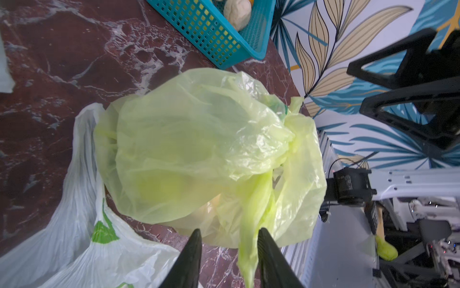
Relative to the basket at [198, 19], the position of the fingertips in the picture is lower.
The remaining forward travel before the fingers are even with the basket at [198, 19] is 28.6 cm.
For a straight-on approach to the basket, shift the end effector 5.4 cm left and 14.3 cm up.
